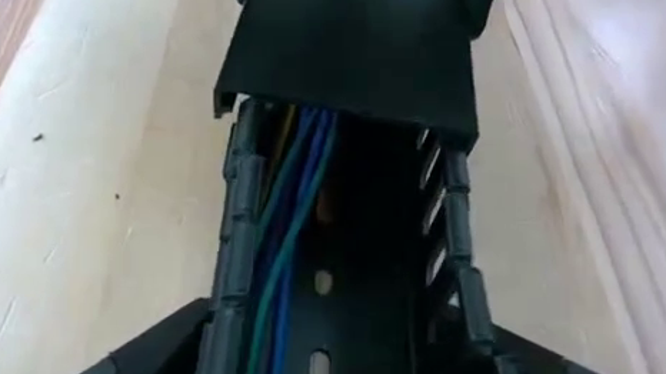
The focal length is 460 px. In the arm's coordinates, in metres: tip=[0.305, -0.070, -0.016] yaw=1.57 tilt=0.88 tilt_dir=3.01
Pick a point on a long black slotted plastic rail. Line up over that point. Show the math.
Long black slotted plastic rail: pixel (348, 333)
Spot straight below the gripper: (322, 318)
Error right in the picture ≈ 0.005 m
Error up in the picture ≈ -0.004 m
Picture right, in the arm's axes = (cos(yaw), sin(yaw)) = (cos(1.57), sin(1.57)) = (0.001, 1.000)
Picture up, in the arm's axes = (-sin(yaw), cos(yaw)) = (-1.000, 0.001)
Move = error right × picture right + error up × picture up = 0.005 × (0.001, 1.000) + (-0.004) × (-1.000, 0.001) = (0.004, 0.005) m
Goal = tip + move = (0.305, -0.070) + (0.004, 0.005) = (0.309, -0.065) m
Distance to move = √(0.004² + 0.005²) = 0.006 m
Lined up before the move (within 0.02 m)? 0.006 < 0.02, so yes
